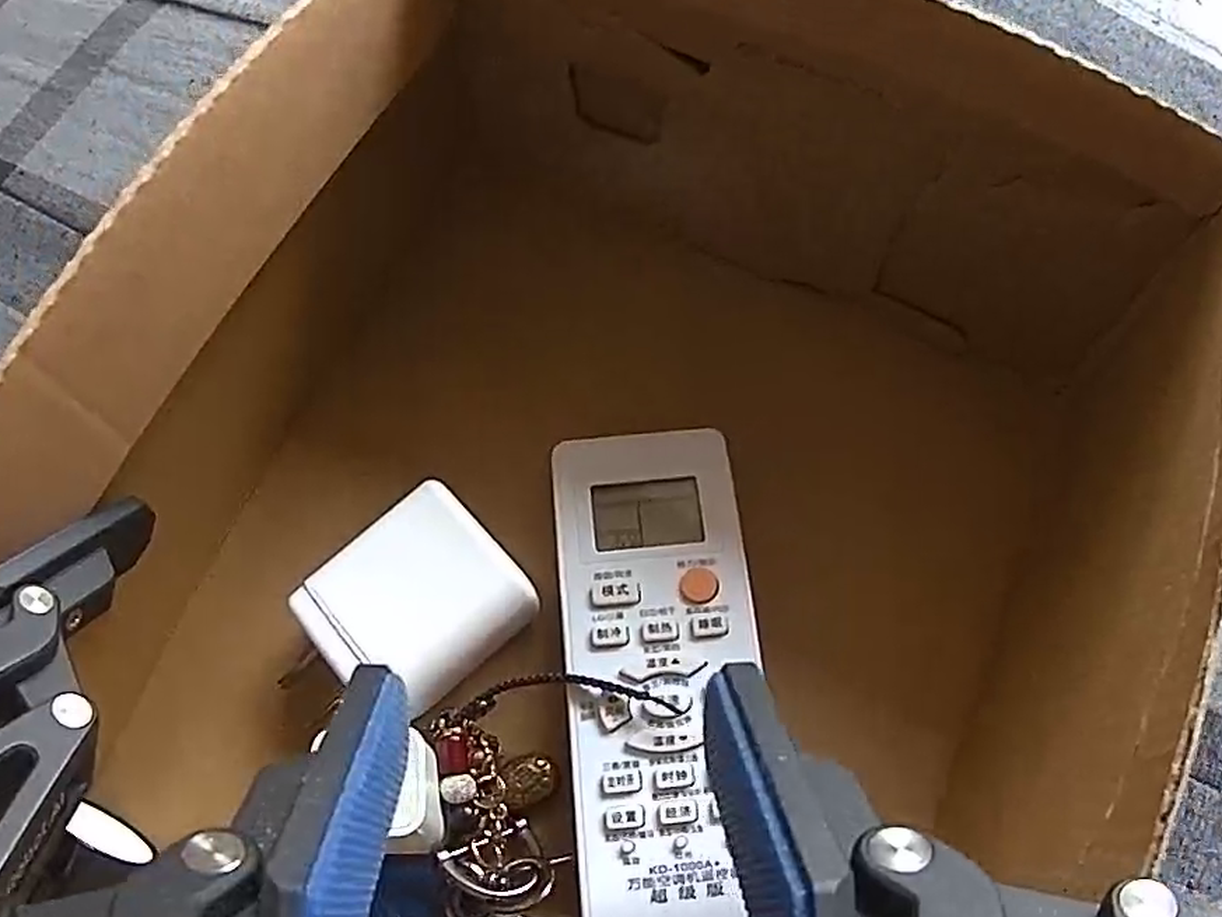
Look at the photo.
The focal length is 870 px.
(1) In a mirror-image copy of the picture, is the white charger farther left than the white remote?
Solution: No.
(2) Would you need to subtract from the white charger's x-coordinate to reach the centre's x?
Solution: No.
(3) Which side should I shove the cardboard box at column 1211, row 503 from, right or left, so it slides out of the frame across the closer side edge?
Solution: Left.
